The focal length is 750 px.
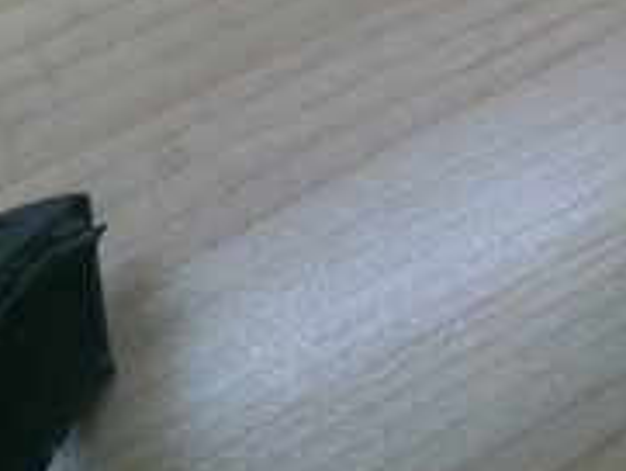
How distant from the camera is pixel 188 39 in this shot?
4.89 inches

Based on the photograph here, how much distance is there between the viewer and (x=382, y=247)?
111mm

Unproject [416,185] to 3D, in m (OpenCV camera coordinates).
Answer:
(0.016, -0.008, 0.114)

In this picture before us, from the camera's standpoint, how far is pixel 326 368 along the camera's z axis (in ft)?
0.350

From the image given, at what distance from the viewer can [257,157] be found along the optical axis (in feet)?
0.384

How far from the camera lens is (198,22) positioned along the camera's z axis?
125 mm

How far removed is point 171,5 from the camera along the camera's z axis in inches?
4.98

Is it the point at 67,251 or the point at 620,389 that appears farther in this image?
the point at 620,389

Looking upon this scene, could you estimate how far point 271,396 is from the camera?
106 millimetres

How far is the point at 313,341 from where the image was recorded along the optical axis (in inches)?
4.26

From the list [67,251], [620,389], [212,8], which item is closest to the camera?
[67,251]

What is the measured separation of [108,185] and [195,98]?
0.063 feet

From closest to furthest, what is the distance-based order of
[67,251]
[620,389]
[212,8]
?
1. [67,251]
2. [620,389]
3. [212,8]

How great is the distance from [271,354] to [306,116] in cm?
3.7

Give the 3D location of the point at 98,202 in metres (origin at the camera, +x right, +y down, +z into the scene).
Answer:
(-0.032, -0.005, 0.117)

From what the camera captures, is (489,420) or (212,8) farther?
(212,8)

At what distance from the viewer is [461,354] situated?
0.347 feet

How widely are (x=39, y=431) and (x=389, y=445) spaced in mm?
46

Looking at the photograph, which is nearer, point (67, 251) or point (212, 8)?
point (67, 251)

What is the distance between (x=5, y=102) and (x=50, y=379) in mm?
61

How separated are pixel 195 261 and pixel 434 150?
0.040 m

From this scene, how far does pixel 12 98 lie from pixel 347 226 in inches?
2.31

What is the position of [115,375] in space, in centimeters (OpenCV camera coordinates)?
(-2.7, 1.9, 10.9)
